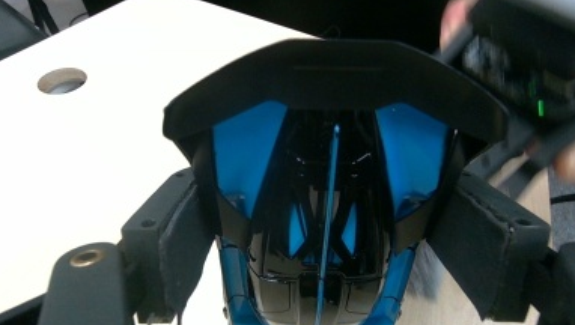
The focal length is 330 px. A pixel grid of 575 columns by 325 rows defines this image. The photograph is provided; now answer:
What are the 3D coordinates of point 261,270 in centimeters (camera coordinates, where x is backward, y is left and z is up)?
(-8.3, 0.7, -2.7)

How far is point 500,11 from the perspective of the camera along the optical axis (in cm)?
12.6

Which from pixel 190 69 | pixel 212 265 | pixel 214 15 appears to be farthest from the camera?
pixel 214 15

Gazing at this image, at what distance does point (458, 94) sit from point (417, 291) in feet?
0.734

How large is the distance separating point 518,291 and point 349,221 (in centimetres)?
3.6

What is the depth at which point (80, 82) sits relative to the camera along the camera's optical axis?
1.240ft

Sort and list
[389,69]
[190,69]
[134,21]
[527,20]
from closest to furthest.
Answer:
1. [389,69]
2. [527,20]
3. [190,69]
4. [134,21]

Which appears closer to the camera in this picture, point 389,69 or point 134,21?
point 389,69

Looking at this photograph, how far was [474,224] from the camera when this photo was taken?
0.072 meters

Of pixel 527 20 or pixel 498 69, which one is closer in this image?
pixel 527 20

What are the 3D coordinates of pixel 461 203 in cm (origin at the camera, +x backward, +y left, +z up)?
(-7.6, -4.1, -1.0)

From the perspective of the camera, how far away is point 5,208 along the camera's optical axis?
256 mm

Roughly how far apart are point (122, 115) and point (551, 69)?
0.344 meters

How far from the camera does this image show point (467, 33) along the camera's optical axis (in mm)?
151

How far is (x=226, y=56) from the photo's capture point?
42.1cm

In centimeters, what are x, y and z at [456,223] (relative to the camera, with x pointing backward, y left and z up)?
(-7.8, -4.1, -1.5)

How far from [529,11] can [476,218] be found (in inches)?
3.59

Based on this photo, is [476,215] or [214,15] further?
[214,15]

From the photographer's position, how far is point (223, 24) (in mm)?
474

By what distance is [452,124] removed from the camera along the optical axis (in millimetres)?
65

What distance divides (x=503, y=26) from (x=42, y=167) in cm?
34.4

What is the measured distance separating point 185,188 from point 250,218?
17mm

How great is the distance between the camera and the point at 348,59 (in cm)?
6.0
